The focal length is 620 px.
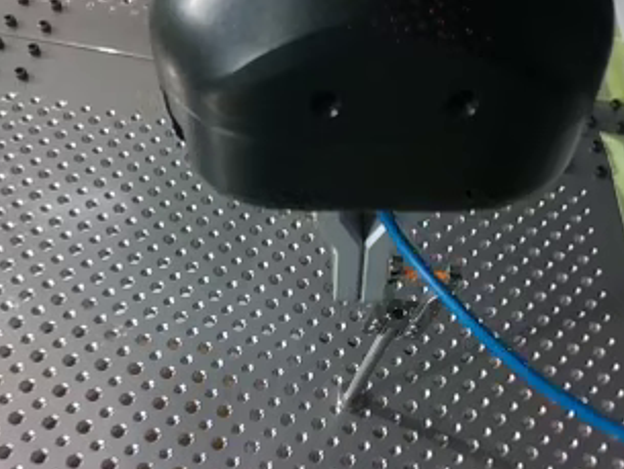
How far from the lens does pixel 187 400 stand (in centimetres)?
38.6

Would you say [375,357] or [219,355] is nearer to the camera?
[375,357]

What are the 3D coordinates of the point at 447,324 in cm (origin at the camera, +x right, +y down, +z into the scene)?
(9.7, 6.5, 44.4)

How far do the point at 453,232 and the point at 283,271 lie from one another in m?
0.141

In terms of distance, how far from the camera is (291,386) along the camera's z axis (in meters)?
0.404

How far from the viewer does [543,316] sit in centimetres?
45.9

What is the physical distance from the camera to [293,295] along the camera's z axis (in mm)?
439

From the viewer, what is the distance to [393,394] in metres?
0.408

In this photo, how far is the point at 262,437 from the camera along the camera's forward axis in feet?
1.248

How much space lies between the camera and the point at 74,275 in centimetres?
42.4

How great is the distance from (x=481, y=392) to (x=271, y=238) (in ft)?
0.604

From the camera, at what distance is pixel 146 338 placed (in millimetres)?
408

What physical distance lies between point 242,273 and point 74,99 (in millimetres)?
209

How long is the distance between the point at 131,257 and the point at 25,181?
10.2 centimetres

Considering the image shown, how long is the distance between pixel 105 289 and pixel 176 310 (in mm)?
50

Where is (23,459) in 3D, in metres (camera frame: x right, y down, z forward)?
(-0.165, 0.129, 0.354)

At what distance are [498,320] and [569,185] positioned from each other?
0.160 m

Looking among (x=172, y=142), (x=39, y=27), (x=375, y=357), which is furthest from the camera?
(x=39, y=27)

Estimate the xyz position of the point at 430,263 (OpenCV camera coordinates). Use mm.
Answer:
(90, 22, 471)

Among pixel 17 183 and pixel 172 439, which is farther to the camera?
pixel 17 183

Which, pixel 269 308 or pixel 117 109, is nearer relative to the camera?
pixel 269 308

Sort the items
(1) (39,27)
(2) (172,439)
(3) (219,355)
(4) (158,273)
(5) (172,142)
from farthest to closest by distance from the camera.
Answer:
(1) (39,27) > (5) (172,142) > (4) (158,273) > (3) (219,355) > (2) (172,439)

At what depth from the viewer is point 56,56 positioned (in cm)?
53.4
